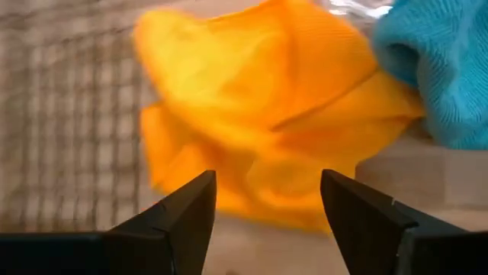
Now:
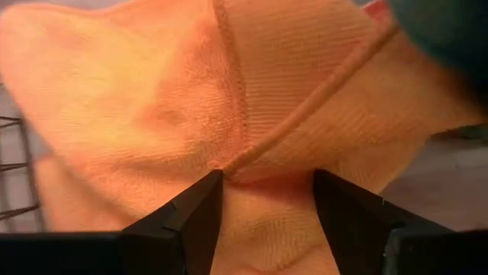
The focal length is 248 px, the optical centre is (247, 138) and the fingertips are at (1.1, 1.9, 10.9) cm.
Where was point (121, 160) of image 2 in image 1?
[209, 112]
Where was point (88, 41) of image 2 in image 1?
[195, 36]
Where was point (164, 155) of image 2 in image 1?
[236, 113]
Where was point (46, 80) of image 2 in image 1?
[164, 57]
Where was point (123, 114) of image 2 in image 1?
[213, 85]
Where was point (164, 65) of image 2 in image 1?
[241, 58]
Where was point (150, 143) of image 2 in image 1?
[229, 104]
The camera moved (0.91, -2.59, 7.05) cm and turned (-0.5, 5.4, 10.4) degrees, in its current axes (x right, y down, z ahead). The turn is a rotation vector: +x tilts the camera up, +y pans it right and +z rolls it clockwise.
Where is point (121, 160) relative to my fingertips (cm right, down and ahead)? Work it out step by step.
Match in image 1: (209, 112)
Lens distortion: small
Corrected for the turn = (209, 112) rotated by (0.5, -5.4, -10.4) degrees = (180, 119)
Shift in x = 180 - 121 = 59 px
Pixels from centre = 180 - 247 = -67 px
Depth = (focal length · move right - pixels from centre · move ahead) / shift = (248 · 0.91 - (-67) · 7.05) / 59 = (225.68 - (-472.35)) / 59 = 698.03 / 59 = 11.8 cm
Right of the camera = (x - centre x) · depth / focal length = (121 - 247) · 11.8 / 248 = -6.0 cm
Down from the camera = (y - centre y) · depth / focal length = (160 - 138) · 11.8 / 248 = 1.0 cm
Offset = (right, down, depth) - fingertips = (-6.0, 1.0, 11.8) - (1.1, 1.9, 10.9) = (-7.1, -0.9, 0.9) cm
Between the fingers? no
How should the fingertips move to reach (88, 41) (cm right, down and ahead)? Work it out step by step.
Match in image 1: (195, 36)
Lens distortion: small
Corrected for the turn = (195, 36) rotated by (0.5, -5.4, -10.4) degrees = (151, 44)
Shift in x = 151 - 88 = 63 px
Pixels from centre = 151 - 247 = -96 px
Depth = (focal length · move right - pixels from centre · move ahead) / shift = (248 · 0.91 - (-96) · 7.05) / 63 = (225.68 - (-676.8)) / 63 = 902.48 / 63 = 14.3 cm
Right of the camera = (x - centre x) · depth / focal length = (88 - 247) · 14.3 / 248 = -9.2 cm
Down from the camera = (y - centre y) · depth / focal length = (41 - 138) · 14.3 / 248 = -5.6 cm
Offset = (right, down, depth) - fingertips = (-9.2, -5.6, 14.3) - (1.1, 1.9, 10.9) = (-10.3, -7.5, 3.4) cm
Between the fingers? no
